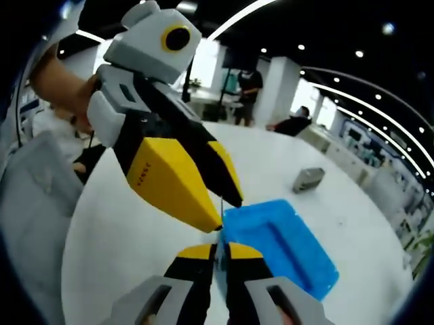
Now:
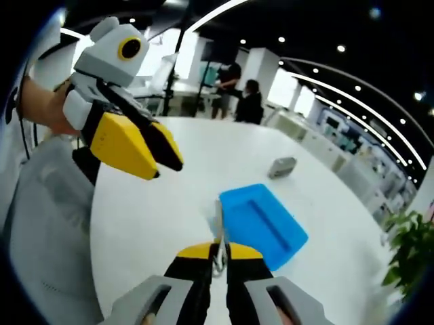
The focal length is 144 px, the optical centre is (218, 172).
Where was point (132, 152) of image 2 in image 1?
moved
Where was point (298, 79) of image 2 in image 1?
[319, 89]
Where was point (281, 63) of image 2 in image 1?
[303, 72]
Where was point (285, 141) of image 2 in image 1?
[310, 153]
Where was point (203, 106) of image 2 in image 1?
[225, 114]
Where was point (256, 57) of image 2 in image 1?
[278, 66]
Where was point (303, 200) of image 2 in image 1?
[331, 220]
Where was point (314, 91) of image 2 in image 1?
[336, 102]
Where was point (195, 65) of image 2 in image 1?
[217, 73]
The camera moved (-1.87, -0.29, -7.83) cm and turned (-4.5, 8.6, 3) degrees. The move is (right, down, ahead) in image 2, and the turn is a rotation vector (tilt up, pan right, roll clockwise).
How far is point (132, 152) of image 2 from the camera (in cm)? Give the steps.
In image 1: it moved, so can't triangulate
Estimated depth ≈ 7.0 cm
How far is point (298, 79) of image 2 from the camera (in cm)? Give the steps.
In image 1: (319, 89)
Lens distortion: too large to triangulate
Estimated depth ≈ 403.1 cm
